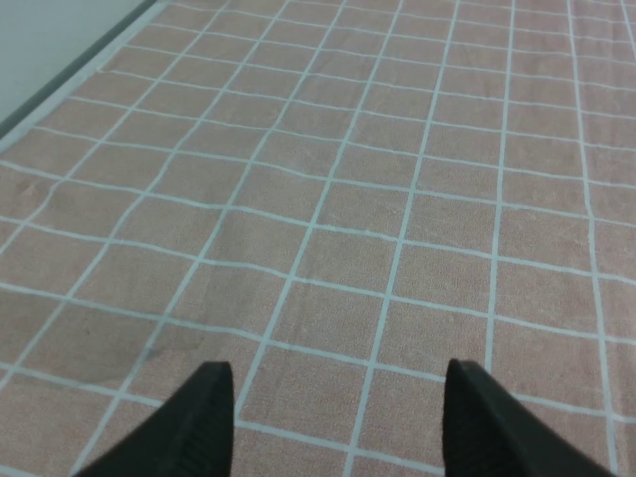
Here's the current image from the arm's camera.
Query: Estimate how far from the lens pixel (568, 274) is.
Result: 29.0 centimetres
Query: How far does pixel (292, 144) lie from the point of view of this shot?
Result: 36.6 centimetres
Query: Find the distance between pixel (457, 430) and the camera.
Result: 10.7 centimetres
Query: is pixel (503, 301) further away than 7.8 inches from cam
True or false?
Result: true
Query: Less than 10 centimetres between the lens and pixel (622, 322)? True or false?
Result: false
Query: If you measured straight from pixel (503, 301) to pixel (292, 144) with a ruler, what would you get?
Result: 16.0 centimetres
